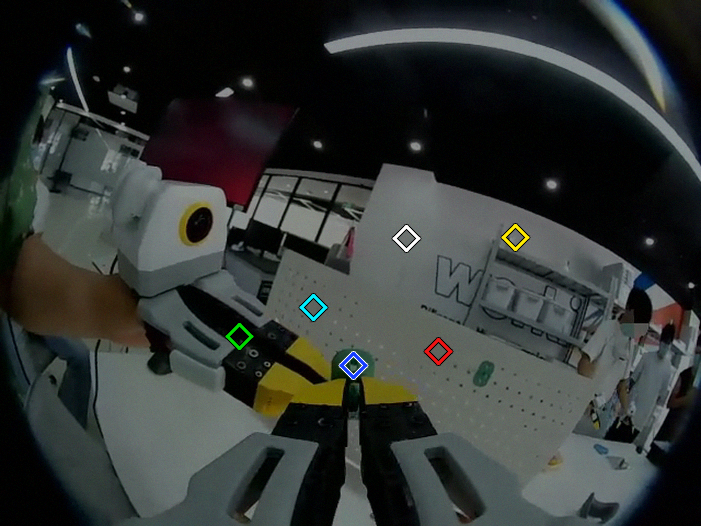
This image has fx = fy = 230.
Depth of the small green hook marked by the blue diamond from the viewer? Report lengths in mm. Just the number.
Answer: 125
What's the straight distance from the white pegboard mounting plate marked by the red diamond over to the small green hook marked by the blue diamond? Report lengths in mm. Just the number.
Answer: 268
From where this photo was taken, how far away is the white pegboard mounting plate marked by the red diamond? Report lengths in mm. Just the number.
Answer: 342
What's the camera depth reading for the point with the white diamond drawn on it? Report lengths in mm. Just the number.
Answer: 2769
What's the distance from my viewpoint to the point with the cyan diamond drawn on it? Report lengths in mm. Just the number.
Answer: 463
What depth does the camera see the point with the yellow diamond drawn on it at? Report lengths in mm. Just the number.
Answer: 2283
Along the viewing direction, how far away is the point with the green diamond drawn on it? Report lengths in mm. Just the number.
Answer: 130
